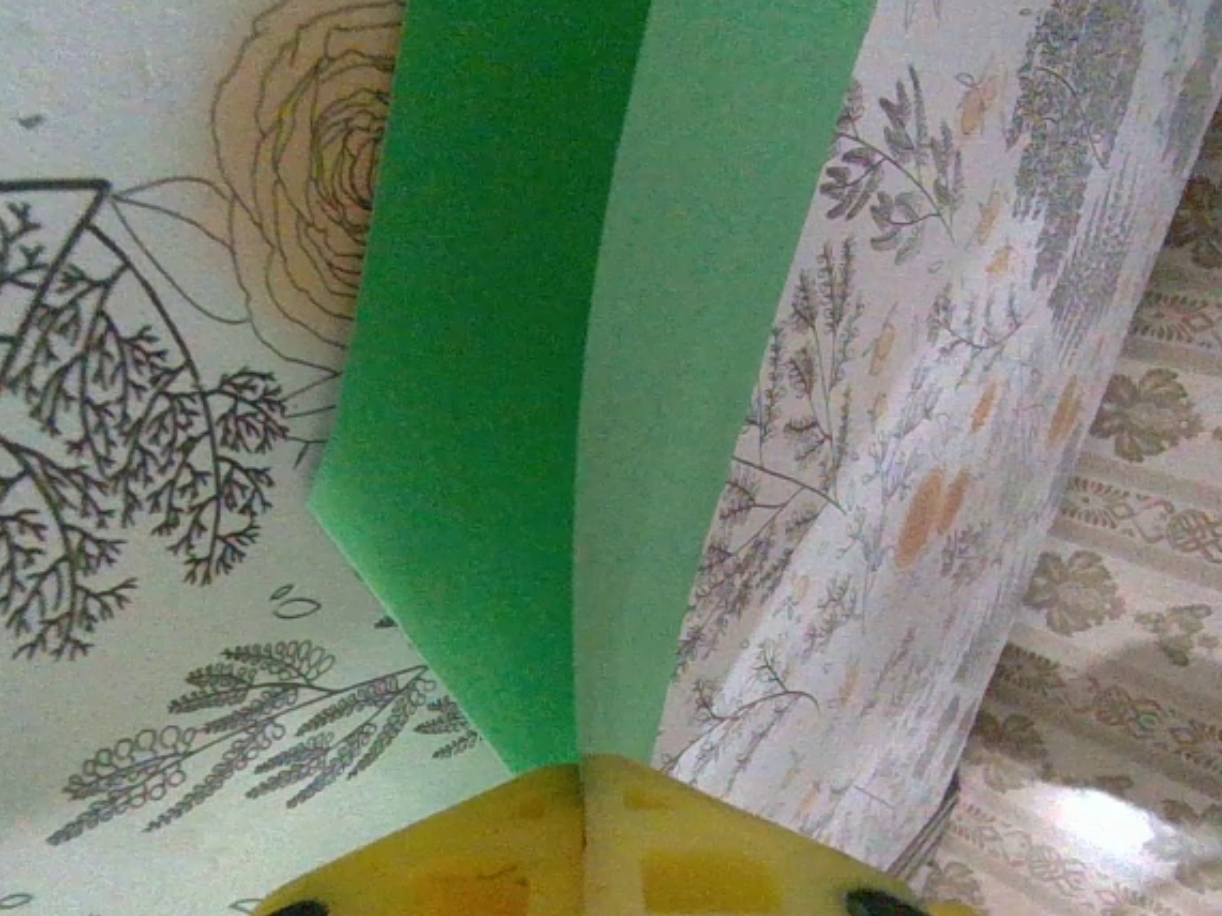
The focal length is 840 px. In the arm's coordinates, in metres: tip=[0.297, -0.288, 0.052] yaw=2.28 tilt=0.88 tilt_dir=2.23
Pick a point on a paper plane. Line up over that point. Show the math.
Paper plane: at (521, 388)
Spot straight below the gripper: (385, 673)
Error right in the image: about 0.007 m
Error up in the image: about 0.044 m
Image right, in the arm's axes = (cos(yaw), sin(yaw)) = (cos(2.28), sin(2.28)) = (-0.651, 0.759)
Image up, in the arm's axes = (-sin(yaw), cos(yaw)) = (-0.759, -0.651)
Move = error right * image right + error up * image up = 0.007 * (-0.651, 0.759) + 0.044 * (-0.759, -0.651) = (-0.038, -0.023) m
Target = tip + move = (0.297, -0.288) + (-0.038, -0.023) = (0.259, -0.311) m
Distance to move = sqrt((-0.038)^2 + (-0.023)^2) = 0.044 m
Lined up before the move (within 0.02 m)? 0.044 >= 0.02, so no
